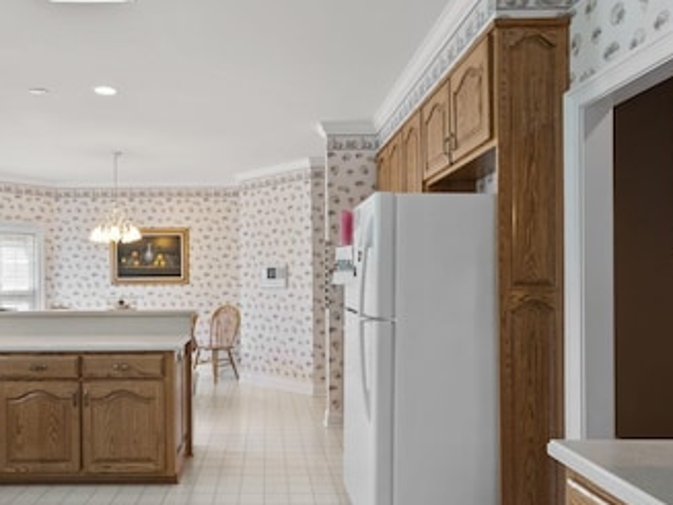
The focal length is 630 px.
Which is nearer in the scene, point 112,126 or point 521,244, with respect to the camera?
point 521,244

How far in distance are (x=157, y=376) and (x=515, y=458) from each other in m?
2.04

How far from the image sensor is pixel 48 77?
3.82 metres

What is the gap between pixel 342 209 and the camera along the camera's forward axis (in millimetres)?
5453

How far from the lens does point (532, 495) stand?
8.73 feet

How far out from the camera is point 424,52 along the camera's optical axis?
364 centimetres

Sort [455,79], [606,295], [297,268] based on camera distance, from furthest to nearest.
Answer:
[297,268], [455,79], [606,295]

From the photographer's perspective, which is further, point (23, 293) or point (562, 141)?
point (23, 293)

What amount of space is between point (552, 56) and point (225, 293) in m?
6.03

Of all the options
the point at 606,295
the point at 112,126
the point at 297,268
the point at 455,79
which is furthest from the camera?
the point at 297,268

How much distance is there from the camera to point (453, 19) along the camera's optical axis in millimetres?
3155

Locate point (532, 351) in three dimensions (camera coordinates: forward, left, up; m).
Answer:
(2.69, -0.79, -0.41)

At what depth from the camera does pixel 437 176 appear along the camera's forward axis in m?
3.58

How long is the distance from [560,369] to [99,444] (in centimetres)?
257

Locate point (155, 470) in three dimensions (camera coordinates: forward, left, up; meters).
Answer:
(3.60, 1.09, -1.30)

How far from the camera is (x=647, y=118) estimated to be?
10.6 ft

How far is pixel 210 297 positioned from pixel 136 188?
1.74 metres

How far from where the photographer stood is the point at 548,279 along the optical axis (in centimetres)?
269

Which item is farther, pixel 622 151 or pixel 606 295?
pixel 622 151

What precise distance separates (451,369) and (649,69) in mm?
1320

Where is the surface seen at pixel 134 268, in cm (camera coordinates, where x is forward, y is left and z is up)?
(797, 267, -22)

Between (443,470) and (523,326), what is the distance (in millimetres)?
692

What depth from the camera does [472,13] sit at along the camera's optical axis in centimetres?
297
